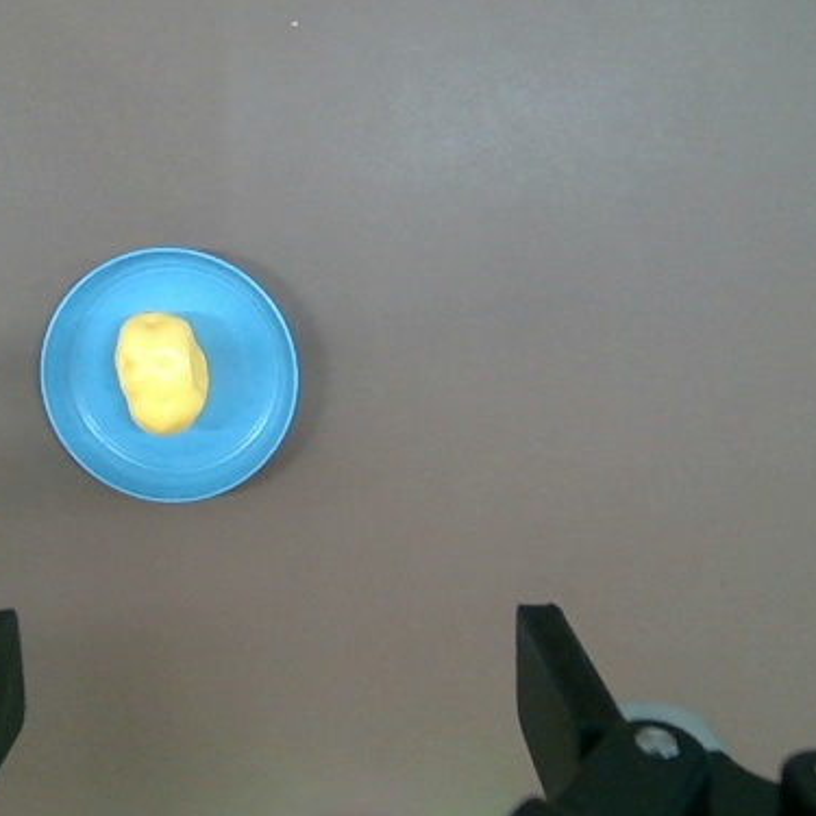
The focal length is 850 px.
Operator: Planning a pinch grasp: is the potato at pixel x=159, y=375 narrower than the 10 cm finger gap? Yes or no?
Robot: yes
Operator: Tell me how far into the scene the plate at pixel x=255, y=421 sits, measured from the camera. Measure in centimeters. Round it.
Robot: 65 cm
Operator: Judging from the image, how far is the potato at pixel x=159, y=375 from the plate at pixel x=255, y=421? Measure in centimeters. Round it.
Robot: 9 cm
